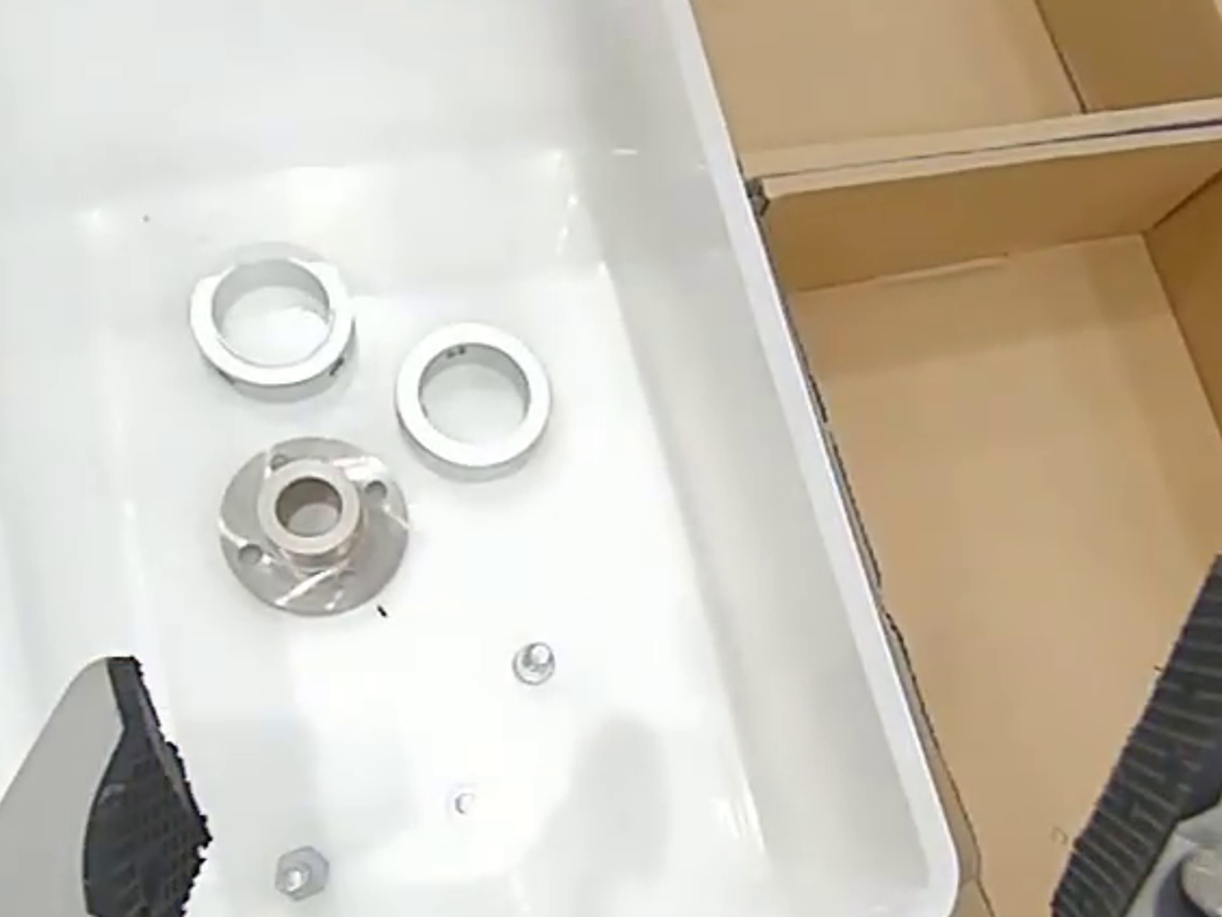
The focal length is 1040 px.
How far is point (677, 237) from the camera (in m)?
0.333
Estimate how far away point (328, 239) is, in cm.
35.2
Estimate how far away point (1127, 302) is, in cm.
42.7
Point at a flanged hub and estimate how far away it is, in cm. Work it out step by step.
Pixel: (304, 527)
Opposite edges: (219, 527), (408, 527)
Apparent size = 408 - 219 = 189 px
Actual size ≈ 5.5 cm
Distance = focal length * actual size / apparent size = 1040 * 5.5 / 189 = 30.3 cm
